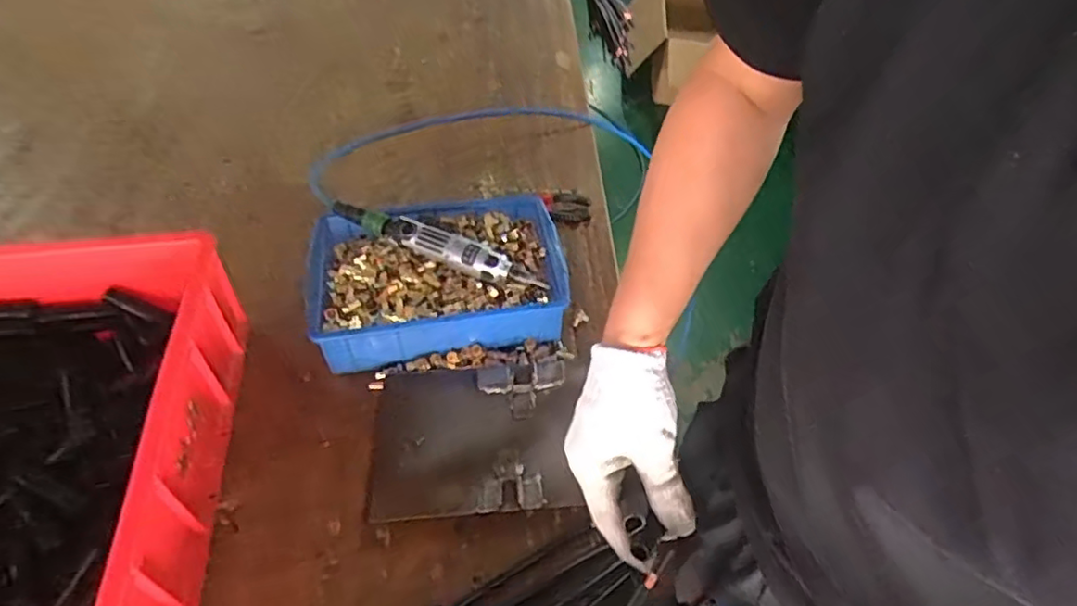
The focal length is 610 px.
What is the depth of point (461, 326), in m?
0.72
